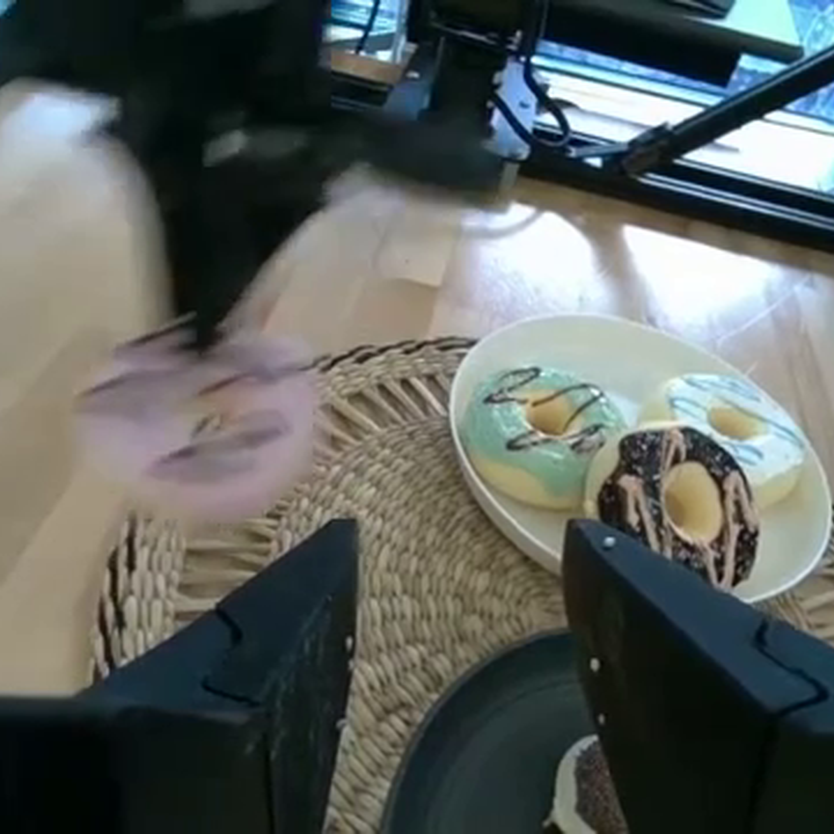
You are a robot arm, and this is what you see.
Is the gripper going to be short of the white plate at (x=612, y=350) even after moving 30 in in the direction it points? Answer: No
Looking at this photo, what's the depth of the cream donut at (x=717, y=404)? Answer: 15.2 in
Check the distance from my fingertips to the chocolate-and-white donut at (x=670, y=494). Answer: 9.7 in
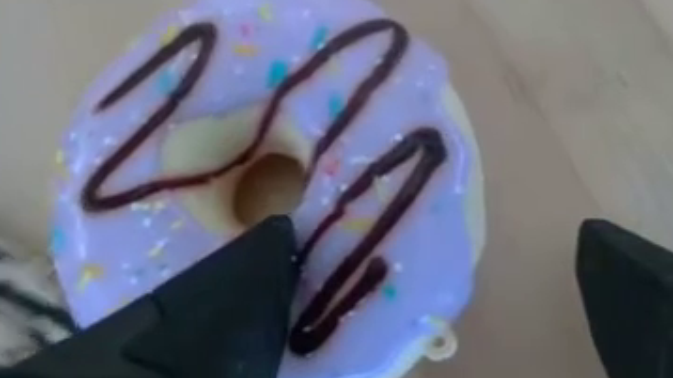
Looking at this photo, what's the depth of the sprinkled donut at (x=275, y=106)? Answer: 4.1 in
